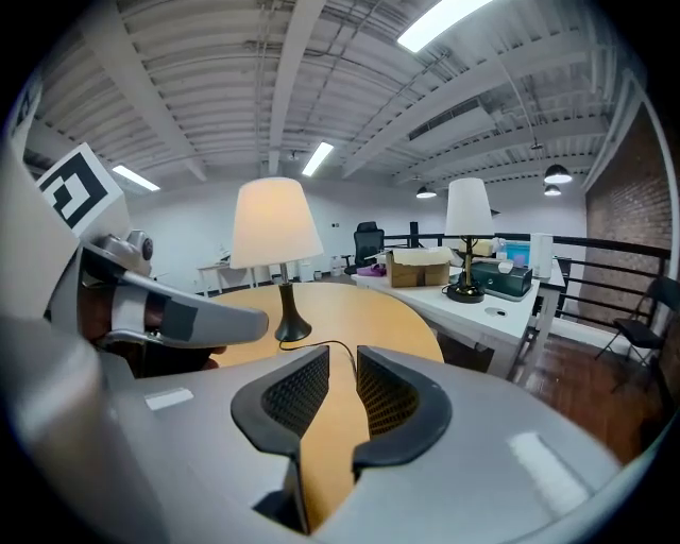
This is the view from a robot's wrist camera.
> What's the range from the camera to the lamp at 277,221 (m)? Reply in plain English.
About 0.28 m from the camera.
> Report the depth value at the point at 363,166. Report lengths in m. Reply in plain English.
Close to 3.98 m.
> depth from camera for the point at 207,332
Report lengths in m. Reply in plain English.
About 0.07 m from the camera.
> From where this photo was taken, how far away is the point at 235,188 (m)? Reply in plain English.
About 3.09 m from the camera.
> So how far away from us is the point at 361,216 in this picture (m)? Reply in plain English.
Close to 4.52 m.
